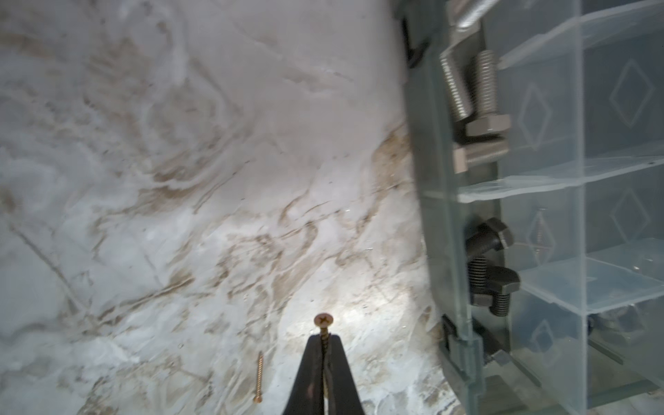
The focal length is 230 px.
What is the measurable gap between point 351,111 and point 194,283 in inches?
6.51

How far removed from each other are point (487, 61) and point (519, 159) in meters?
0.062

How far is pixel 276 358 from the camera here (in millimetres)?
191

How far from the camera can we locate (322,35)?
0.510ft

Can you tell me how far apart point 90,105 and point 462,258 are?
0.829ft

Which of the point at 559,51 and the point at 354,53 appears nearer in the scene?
the point at 559,51

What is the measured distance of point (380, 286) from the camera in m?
0.187

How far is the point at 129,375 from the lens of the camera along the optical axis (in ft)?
0.608

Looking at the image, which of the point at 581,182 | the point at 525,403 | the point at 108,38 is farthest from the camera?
the point at 525,403

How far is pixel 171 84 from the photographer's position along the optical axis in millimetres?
155

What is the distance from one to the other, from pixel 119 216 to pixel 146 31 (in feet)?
0.381

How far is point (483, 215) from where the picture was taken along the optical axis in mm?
181

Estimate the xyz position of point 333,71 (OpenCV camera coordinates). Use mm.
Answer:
(4, -93, 160)

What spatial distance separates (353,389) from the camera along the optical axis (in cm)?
6.6

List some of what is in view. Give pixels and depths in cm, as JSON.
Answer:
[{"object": "thin brass wood screw", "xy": [322, 320], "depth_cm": 11.2}]

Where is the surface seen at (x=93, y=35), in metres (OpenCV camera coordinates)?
(-0.148, -0.108, 0.148)

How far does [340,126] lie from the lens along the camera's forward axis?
165 millimetres
